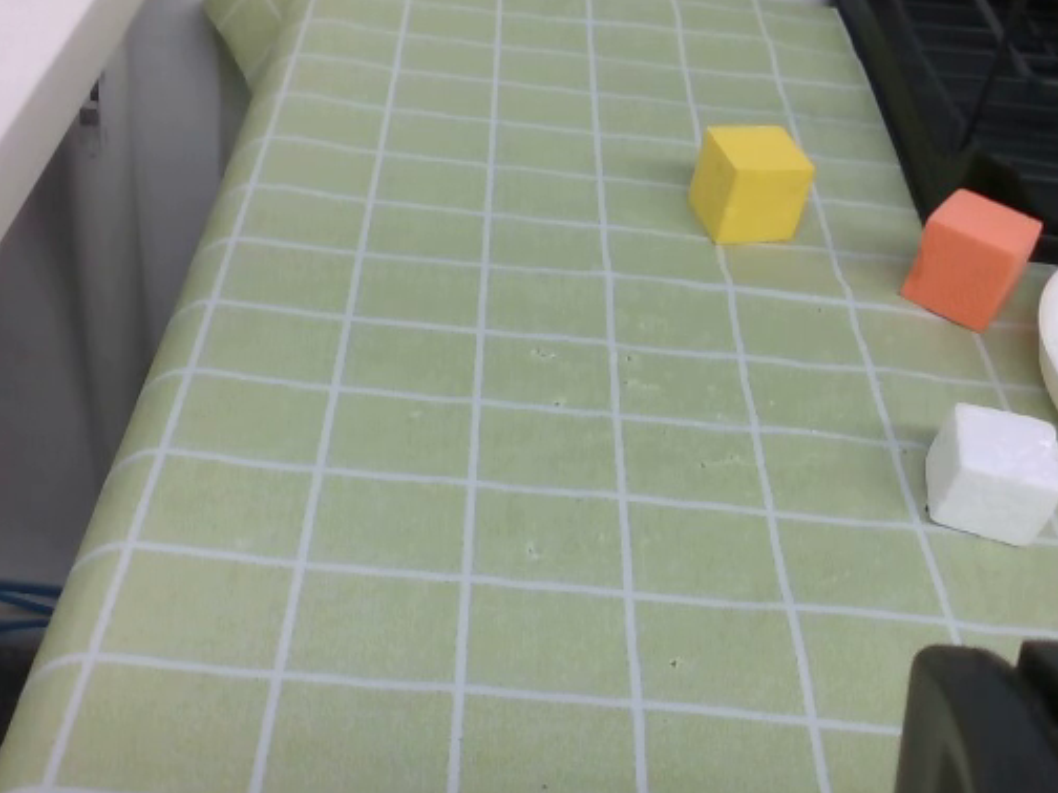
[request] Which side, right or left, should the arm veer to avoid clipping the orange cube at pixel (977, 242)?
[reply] left
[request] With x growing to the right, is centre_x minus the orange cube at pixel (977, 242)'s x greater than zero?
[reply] no
